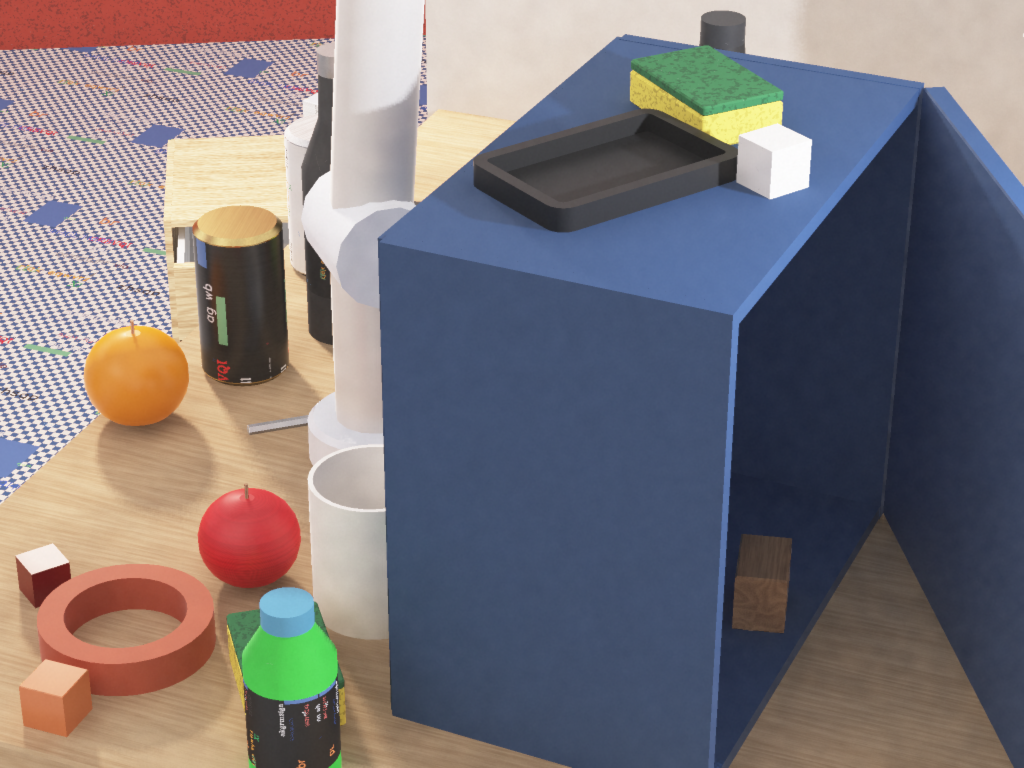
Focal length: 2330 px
The distance from the camera to the point at (635, 395) is 4 feet.
The camera is separated from the sponge at (706, 92) by 4 feet.
The cube at (55, 698) lies at roughly 4 feet from the camera.
Seen from the camera, the bottle at (291, 687) lies at a depth of 4 feet.
